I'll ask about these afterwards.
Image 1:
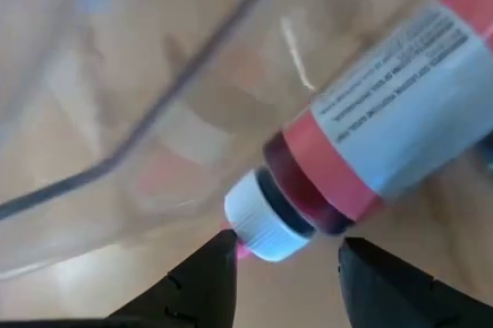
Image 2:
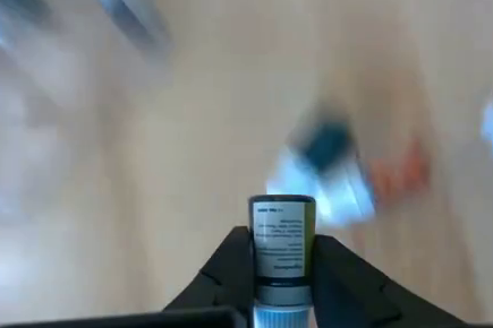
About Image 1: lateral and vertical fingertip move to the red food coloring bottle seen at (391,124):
Right 0.02 m / up 0.04 m.
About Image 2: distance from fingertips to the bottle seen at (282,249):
0.02 m.
